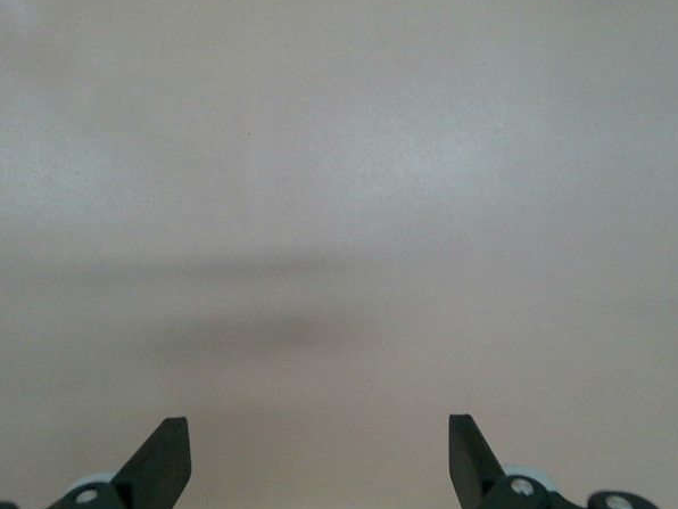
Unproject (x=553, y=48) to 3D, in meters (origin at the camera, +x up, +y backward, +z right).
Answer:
(0.259, -0.546, 0.270)

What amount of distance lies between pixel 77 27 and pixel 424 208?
0.50 metres

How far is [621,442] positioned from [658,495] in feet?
0.33

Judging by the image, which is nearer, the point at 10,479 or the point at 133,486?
the point at 133,486

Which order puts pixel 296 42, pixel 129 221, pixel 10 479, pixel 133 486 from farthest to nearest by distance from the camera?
pixel 10 479
pixel 129 221
pixel 296 42
pixel 133 486

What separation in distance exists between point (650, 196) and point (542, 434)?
1.178ft

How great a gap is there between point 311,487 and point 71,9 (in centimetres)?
72.0

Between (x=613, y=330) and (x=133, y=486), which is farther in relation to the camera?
(x=613, y=330)

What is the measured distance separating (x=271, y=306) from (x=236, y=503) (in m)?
0.31

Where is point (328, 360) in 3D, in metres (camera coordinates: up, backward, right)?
(-0.148, -0.616, -0.015)

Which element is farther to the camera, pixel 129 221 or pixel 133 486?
pixel 129 221

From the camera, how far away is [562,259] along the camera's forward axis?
0.58 metres

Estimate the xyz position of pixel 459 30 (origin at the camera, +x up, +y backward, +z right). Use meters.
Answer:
(0.280, -0.548, 0.150)

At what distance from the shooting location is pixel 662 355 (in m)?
0.59

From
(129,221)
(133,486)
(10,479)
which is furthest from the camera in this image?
(10,479)

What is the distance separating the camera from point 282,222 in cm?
59.1

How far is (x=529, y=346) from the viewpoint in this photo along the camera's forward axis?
60.2cm

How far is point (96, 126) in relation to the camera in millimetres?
581

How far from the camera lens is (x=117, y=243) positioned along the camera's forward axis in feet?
1.98

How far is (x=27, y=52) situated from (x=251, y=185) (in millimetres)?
327

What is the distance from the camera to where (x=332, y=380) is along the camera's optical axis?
619 millimetres

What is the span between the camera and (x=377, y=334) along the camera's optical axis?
0.61 metres

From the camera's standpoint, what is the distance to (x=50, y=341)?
0.62 metres
